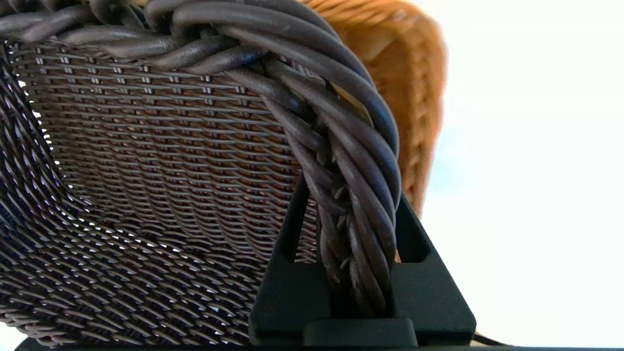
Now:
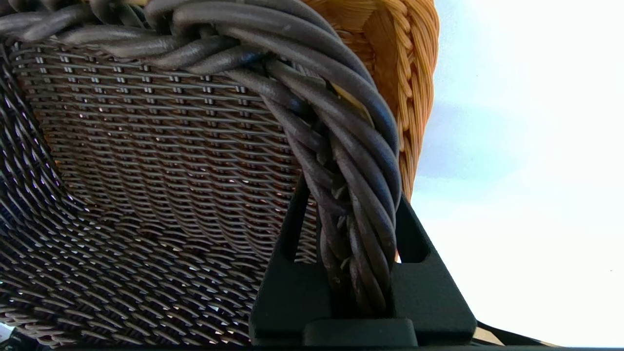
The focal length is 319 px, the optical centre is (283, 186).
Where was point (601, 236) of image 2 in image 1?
[595, 244]
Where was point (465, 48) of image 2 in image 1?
[459, 70]
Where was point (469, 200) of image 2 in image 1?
[468, 211]
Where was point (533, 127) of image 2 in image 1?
[524, 141]
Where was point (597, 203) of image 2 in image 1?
[588, 212]
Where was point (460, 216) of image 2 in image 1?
[460, 228]
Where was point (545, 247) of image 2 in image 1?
[543, 256]
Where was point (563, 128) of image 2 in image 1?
[552, 142]
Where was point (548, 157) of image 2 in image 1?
[540, 169]
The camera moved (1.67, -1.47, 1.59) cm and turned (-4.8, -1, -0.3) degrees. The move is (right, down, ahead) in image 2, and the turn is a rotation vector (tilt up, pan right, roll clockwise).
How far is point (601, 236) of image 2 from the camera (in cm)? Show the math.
Same point in image 1: (595, 244)
Lens distortion: too large to triangulate
Depth ≈ 34.8 cm
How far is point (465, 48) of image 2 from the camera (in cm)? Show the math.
Same point in image 1: (459, 70)
Lens distortion: too large to triangulate
Depth ≈ 27.0 cm
